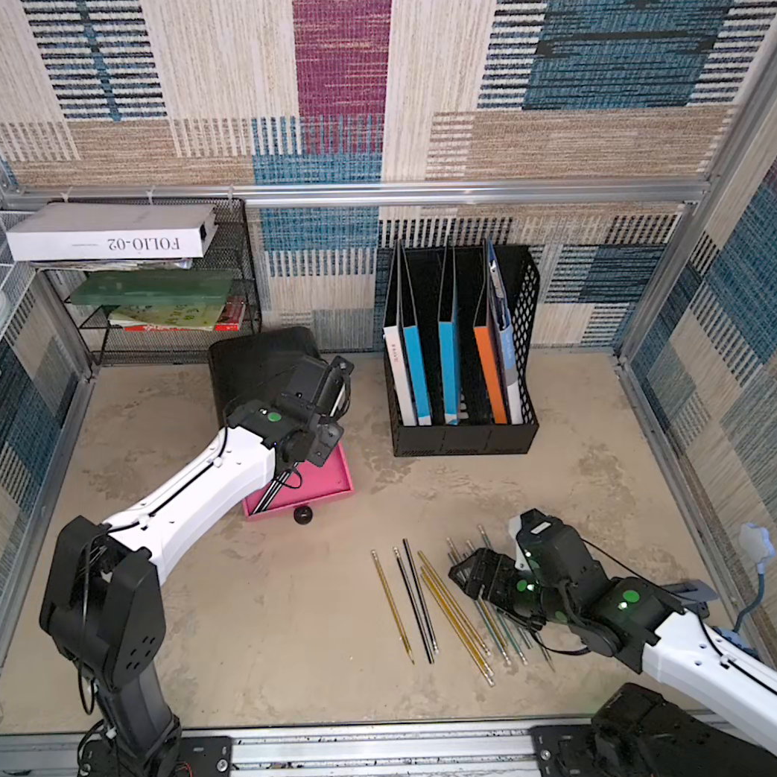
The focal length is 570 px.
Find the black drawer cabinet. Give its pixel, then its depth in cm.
(240, 381), 97.5 cm
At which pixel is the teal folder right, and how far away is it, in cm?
(449, 328), 85.3 cm
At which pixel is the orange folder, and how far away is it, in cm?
(482, 334), 87.2 cm
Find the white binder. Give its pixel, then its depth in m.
(396, 354), 0.882 m
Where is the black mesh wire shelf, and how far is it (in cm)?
(120, 311), 101.6 cm
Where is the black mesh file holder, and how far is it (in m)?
(518, 264), 1.052 m
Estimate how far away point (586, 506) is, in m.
1.00
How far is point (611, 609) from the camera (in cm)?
58.9
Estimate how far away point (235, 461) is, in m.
0.56
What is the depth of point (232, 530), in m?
0.98
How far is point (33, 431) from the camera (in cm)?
106.8
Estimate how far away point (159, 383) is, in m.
1.19
